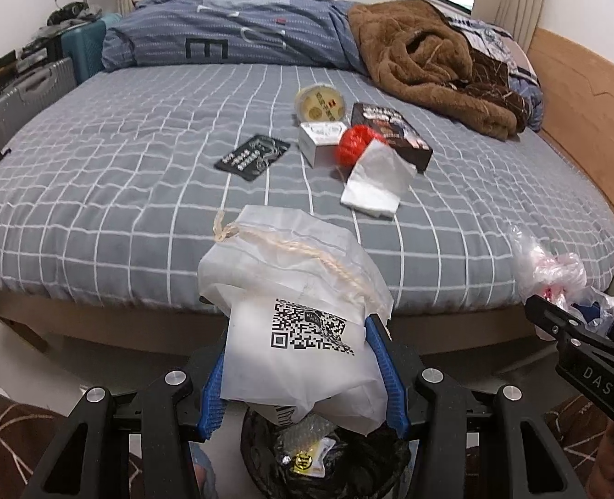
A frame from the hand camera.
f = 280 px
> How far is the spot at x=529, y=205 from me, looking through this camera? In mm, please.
Approx. 438 millimeters
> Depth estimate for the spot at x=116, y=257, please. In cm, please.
Approx. 25.5 centimeters
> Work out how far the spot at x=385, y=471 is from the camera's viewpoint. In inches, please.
Approx. 14.1 inches
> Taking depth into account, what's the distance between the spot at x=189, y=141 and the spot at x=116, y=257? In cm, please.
Approx. 21.6 centimeters
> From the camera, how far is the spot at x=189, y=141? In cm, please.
Approx. 38.1 centimeters
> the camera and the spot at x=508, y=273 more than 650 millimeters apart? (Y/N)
N
